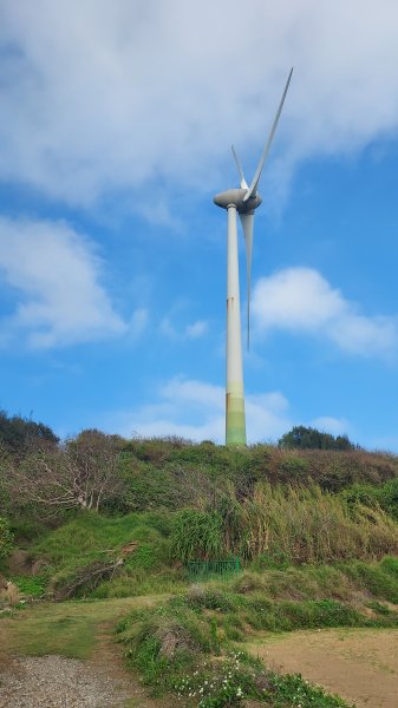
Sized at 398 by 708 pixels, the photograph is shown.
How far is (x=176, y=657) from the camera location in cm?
736

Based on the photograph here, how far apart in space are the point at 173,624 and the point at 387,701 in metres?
2.80

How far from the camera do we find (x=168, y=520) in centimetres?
2038

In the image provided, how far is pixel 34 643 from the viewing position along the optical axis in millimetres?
9125

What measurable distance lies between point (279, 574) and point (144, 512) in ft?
36.3

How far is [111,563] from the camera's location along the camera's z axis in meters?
16.1

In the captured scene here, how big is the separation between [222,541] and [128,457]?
14.5 metres

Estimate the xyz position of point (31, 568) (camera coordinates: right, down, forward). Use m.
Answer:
(-4.82, 6.16, 18.22)

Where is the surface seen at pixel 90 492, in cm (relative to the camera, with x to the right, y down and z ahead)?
(-416, 531, 2428)

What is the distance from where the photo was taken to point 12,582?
52.6ft

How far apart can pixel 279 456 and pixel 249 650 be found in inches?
795

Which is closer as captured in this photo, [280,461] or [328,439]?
[280,461]

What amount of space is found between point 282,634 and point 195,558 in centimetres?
584

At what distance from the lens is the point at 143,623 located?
8.84 meters

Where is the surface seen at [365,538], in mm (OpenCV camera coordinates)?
(4397, 4881, 16750)

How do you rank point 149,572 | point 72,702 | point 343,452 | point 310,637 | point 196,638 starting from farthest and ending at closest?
point 343,452
point 149,572
point 310,637
point 196,638
point 72,702

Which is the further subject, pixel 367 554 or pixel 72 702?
pixel 367 554

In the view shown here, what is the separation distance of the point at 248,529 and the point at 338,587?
402 centimetres

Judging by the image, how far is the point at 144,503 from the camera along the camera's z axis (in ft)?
81.5

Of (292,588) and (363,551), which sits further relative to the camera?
(363,551)

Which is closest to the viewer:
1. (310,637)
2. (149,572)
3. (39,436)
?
(310,637)

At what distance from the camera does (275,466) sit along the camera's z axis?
90.7 feet

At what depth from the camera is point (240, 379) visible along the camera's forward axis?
34.2m
